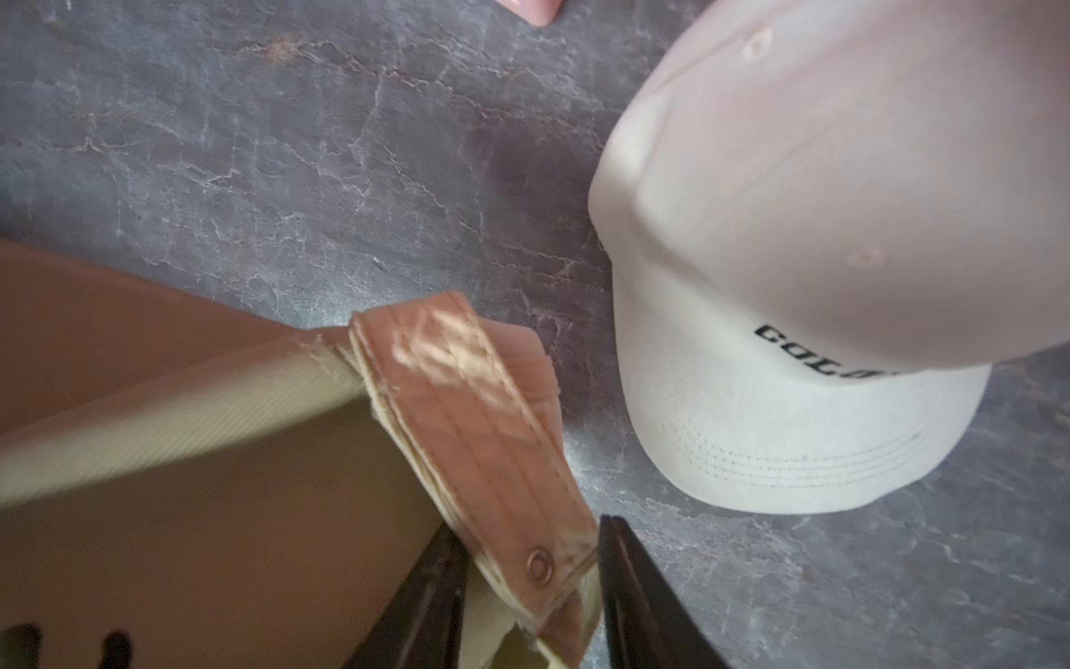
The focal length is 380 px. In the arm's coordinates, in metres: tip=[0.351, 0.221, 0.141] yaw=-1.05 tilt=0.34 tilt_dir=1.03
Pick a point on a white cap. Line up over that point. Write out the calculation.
White cap: pixel (830, 189)
Where the gripper would land: (567, 380)
Offset right in the image ≈ 0.070 m
Offset up in the image ≈ 0.082 m
Image right, in the arm's axes = (cos(yaw), sin(yaw)) = (cos(-1.05), sin(-1.05)) = (0.498, -0.867)
Image up, in the arm's axes = (-sin(yaw), cos(yaw)) = (0.867, 0.498)
Move = offset right · image right + offset up · image up = 0.070 · (0.498, -0.867) + 0.082 · (0.867, 0.498) = (0.106, -0.020) m
New position = tip + move = (0.351, 0.221) + (0.106, -0.020) = (0.457, 0.201) m
Distance to move = √(0.106² + (-0.020)²) = 0.108 m
Already lined up (within 0.02 m)? 0.108 ≥ 0.02, so no
